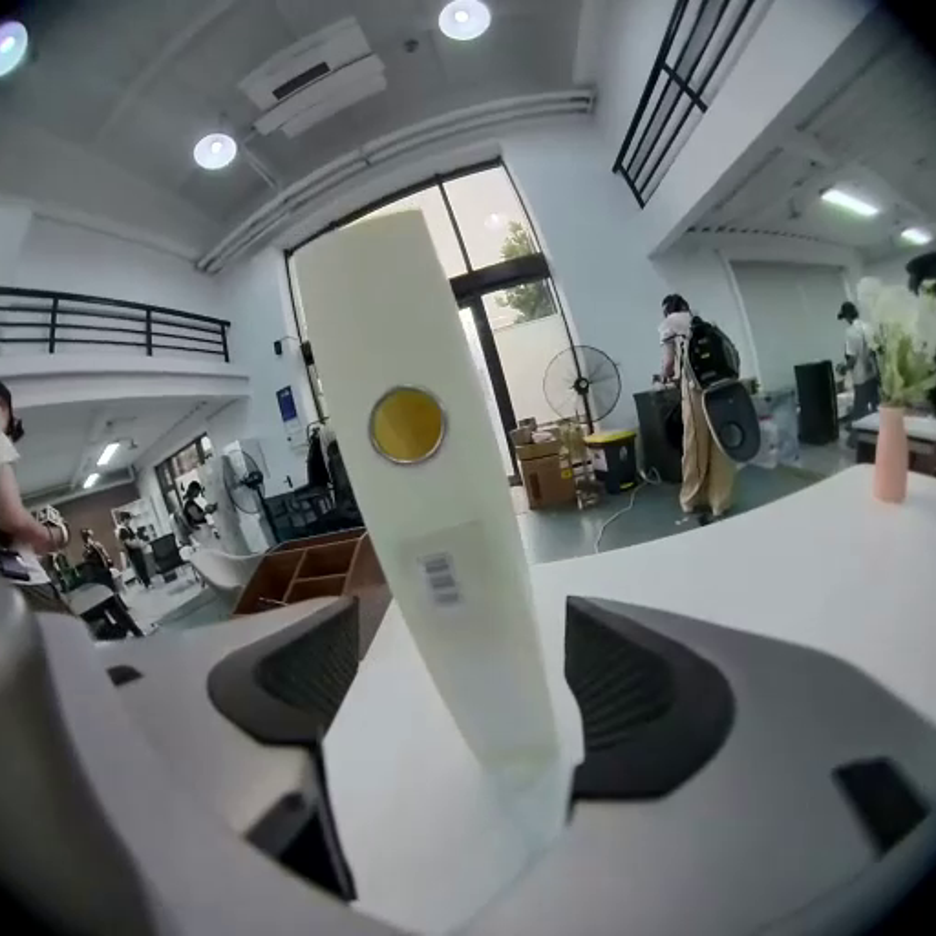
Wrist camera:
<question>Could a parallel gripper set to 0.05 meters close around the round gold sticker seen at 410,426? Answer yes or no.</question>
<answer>Yes</answer>
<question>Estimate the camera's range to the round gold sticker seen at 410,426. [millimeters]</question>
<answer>The round gold sticker seen at 410,426 appears at a camera distance of 99 millimeters.</answer>
